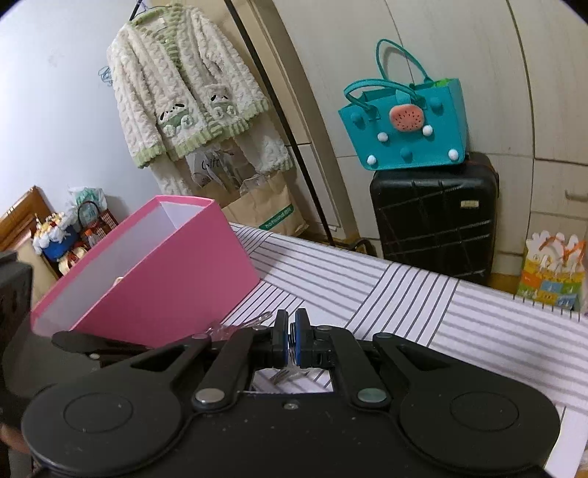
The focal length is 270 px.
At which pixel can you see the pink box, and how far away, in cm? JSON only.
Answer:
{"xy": [165, 272], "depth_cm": 22.9}

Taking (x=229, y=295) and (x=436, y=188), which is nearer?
(x=229, y=295)

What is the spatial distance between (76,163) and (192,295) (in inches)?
55.97

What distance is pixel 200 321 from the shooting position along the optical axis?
0.264 m

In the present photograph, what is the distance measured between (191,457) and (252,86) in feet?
3.697

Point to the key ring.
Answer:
(291, 344)

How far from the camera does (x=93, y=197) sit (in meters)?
1.123

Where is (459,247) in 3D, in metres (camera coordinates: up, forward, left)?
(0.022, 0.642, -0.459)

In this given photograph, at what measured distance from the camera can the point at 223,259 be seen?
0.272 metres

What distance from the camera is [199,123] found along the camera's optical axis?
0.880 m

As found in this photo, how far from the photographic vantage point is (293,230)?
1248 mm

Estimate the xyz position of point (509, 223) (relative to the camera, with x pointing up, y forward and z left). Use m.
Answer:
(0.107, 0.695, -0.737)

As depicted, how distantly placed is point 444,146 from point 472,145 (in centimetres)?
19.4

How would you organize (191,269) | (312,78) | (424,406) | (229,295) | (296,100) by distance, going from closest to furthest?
1. (424,406)
2. (191,269)
3. (229,295)
4. (312,78)
5. (296,100)

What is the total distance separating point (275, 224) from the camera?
1184 mm

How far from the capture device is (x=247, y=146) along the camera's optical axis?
115.5cm

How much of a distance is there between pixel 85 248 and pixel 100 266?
3.442 ft

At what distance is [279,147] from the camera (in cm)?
117.5

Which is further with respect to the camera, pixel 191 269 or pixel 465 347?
pixel 191 269
